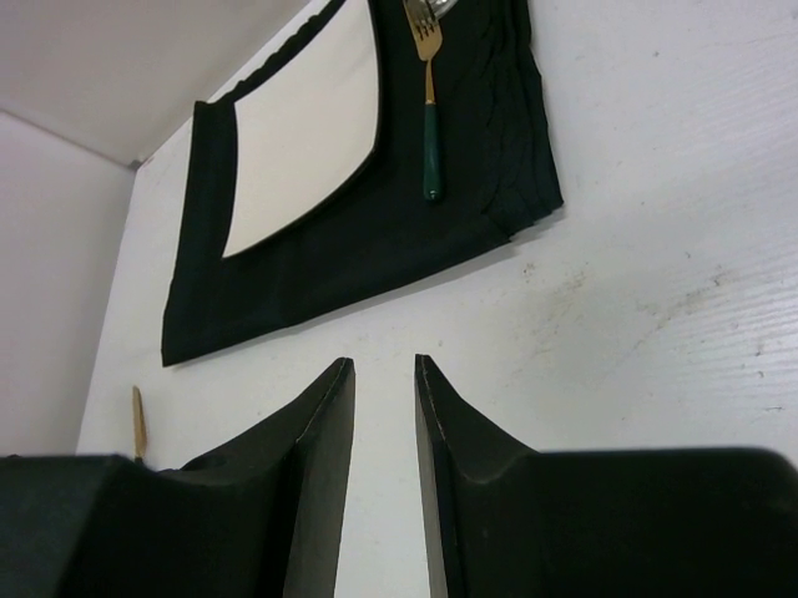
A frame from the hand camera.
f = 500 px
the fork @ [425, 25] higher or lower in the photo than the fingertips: higher
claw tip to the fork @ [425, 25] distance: 35 cm
